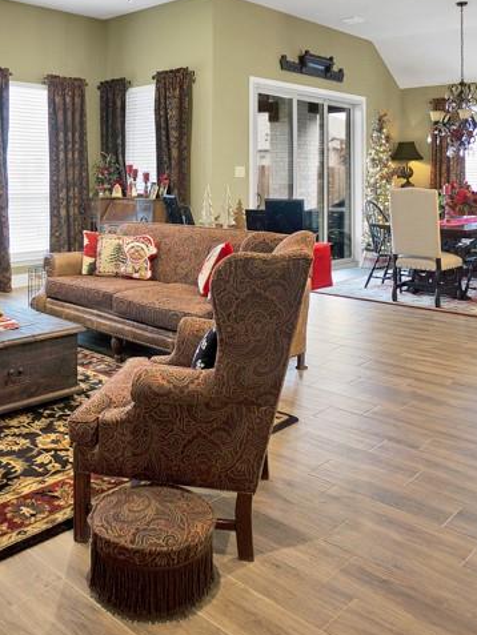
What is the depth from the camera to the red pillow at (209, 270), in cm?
452.7
